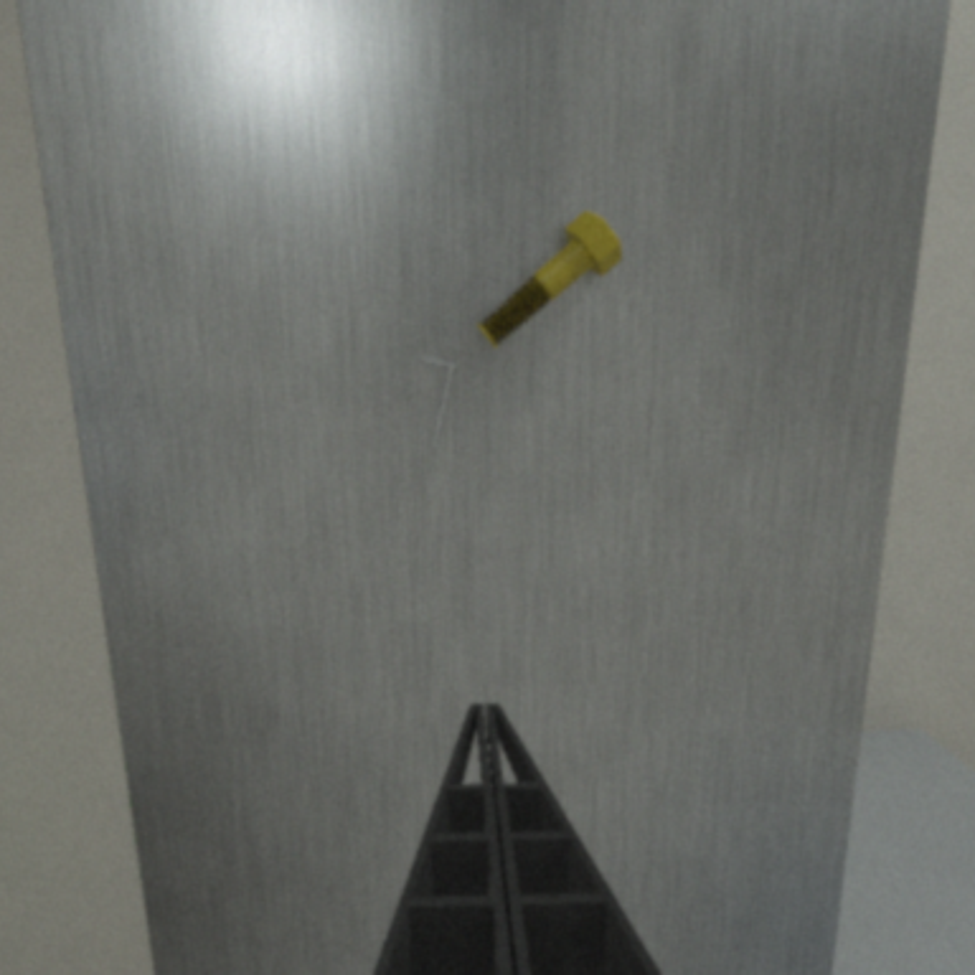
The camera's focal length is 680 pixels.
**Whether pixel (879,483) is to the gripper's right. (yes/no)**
yes

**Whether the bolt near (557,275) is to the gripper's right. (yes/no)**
yes

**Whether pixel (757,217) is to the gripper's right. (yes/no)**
yes

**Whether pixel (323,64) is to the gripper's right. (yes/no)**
no

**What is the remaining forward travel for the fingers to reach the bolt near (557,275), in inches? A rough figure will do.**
11

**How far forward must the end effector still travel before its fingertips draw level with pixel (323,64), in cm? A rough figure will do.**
30

